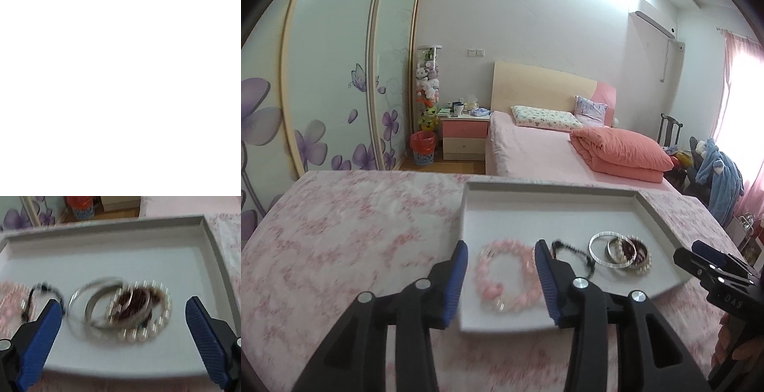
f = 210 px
Which object has the greater depth, the tray seen at (111, 243) or the spot at (133, 346)?
Answer: the tray seen at (111, 243)
distance camera the spot at (21, 273)
No need to be exact.
Answer: 299 millimetres
distance camera the spot at (91, 270)
No need to be exact.
Answer: 273 millimetres
